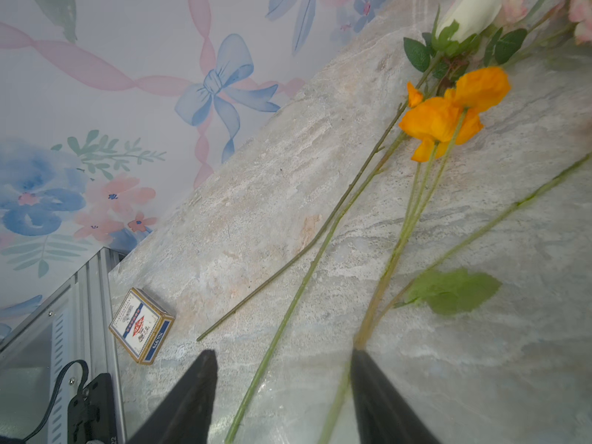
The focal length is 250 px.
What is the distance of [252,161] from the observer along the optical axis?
15.11 inches

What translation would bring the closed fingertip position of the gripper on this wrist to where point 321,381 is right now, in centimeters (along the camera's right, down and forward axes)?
(2.9, 8.8, 13.7)

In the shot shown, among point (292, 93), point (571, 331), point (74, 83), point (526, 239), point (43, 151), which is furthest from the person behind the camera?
point (292, 93)

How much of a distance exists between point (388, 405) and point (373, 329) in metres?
0.055

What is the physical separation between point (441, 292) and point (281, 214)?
0.190 meters

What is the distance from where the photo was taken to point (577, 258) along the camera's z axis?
7.96 inches

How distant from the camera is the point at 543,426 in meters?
0.175

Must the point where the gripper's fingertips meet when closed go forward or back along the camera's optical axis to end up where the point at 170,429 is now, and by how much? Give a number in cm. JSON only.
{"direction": "back", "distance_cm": 2.7}

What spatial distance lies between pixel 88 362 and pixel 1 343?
0.283m

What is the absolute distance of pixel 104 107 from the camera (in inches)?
12.49

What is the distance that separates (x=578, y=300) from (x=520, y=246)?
0.047m

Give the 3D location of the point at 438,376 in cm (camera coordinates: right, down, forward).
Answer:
(11.2, 11.4, 20.4)

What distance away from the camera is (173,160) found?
41.5 centimetres

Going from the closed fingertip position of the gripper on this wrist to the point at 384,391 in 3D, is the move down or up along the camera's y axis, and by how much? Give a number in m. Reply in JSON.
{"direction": "down", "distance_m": 0.081}

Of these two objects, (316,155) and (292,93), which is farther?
(292,93)

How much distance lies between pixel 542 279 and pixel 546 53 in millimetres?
228

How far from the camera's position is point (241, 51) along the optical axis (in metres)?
0.372

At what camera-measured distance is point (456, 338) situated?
209mm

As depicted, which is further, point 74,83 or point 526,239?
point 74,83

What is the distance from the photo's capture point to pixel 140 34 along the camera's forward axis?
29.4 cm

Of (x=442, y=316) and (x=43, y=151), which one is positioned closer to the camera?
(x=442, y=316)

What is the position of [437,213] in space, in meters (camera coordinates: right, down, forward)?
(0.138, -0.007, 0.252)

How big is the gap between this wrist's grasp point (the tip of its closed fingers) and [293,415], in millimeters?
177

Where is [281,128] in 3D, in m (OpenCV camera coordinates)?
(-0.024, -0.137, 0.387)

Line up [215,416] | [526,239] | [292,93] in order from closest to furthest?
[526,239]
[215,416]
[292,93]

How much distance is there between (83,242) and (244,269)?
1.082 feet

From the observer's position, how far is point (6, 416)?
14.49 inches
